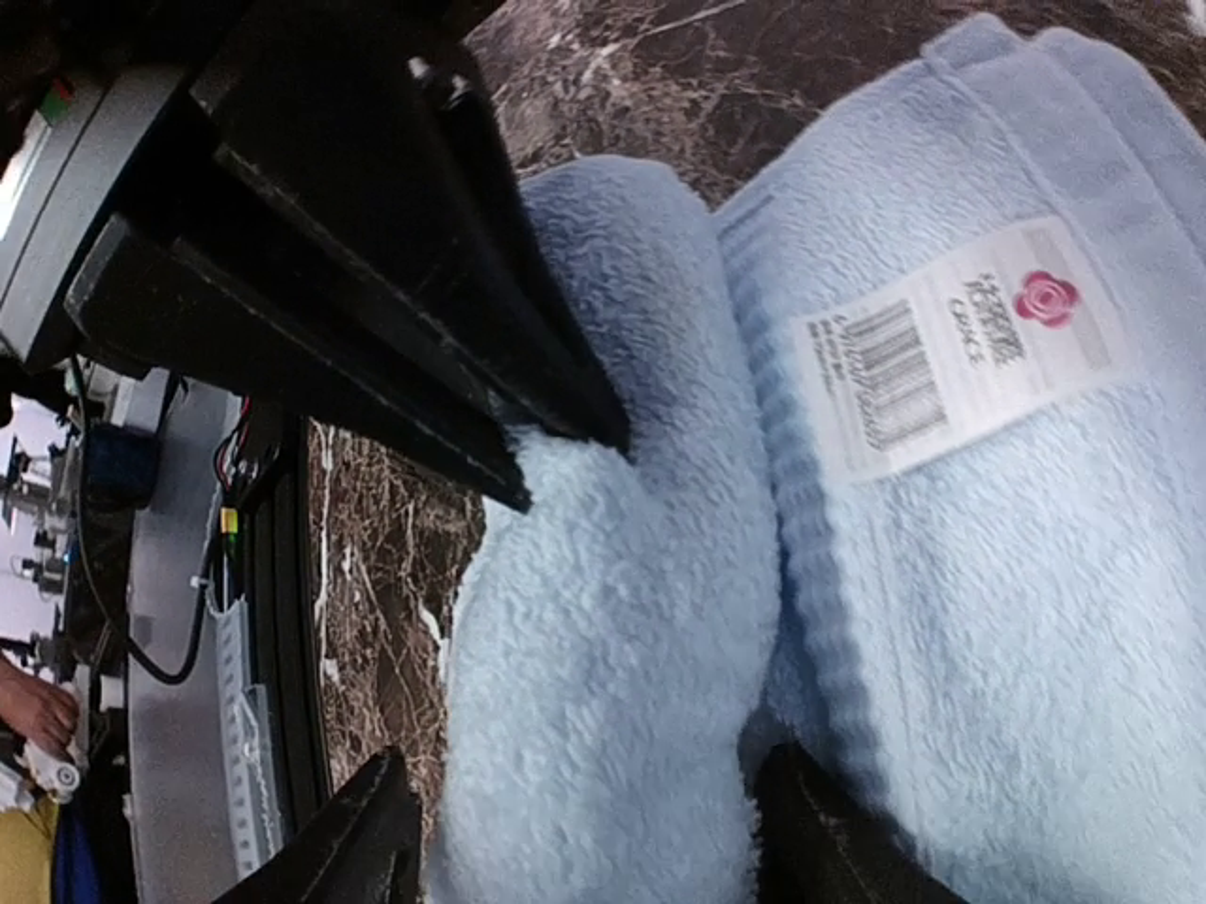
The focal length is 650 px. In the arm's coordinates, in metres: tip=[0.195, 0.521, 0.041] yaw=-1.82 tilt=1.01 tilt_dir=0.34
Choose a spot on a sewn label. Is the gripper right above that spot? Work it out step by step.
Sewn label: at (999, 330)
Spot straight below the gripper: (636, 771)
Gap right in the picture ≈ 0.069 m
Gap up in the picture ≈ 0.059 m
Picture right, in the arm's axes = (cos(yaw), sin(yaw)) = (cos(-1.82), sin(-1.82)) = (-0.247, -0.969)
Picture up, in the arm's axes = (-sin(yaw), cos(yaw)) = (0.969, -0.247)
Move = gap right × picture right + gap up × picture up = 0.069 × (-0.247, -0.969) + 0.059 × (0.969, -0.247) = (0.040, -0.081) m
Goal = tip + move = (0.195, 0.521) + (0.040, -0.081) = (0.235, 0.440) m
Distance to move = √(0.040² + (-0.081)²) = 0.090 m
Lined up (within 0.02 m)? 0.090 ≥ 0.02, so no
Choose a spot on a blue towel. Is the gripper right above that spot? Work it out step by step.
Blue towel: at (999, 601)
Spot straight below the gripper: (636, 771)
Gap right in the picture ≈ 0.061 m
Gap up in the picture ≈ 0.023 m
Picture right, in the arm's axes = (cos(yaw), sin(yaw)) = (cos(-1.82), sin(-1.82)) = (-0.247, -0.969)
Picture up, in the arm's axes = (-sin(yaw), cos(yaw)) = (0.969, -0.247)
Move = gap right × picture right + gap up × picture up = 0.061 × (-0.247, -0.969) + 0.023 × (0.969, -0.247) = (0.007, -0.065) m
Goal = tip + move = (0.195, 0.521) + (0.007, -0.065) = (0.202, 0.456) m
Distance to move = √(0.007² + (-0.065)²) = 0.065 m
Lined up (within 0.02 m)? 0.065 ≥ 0.02, so no
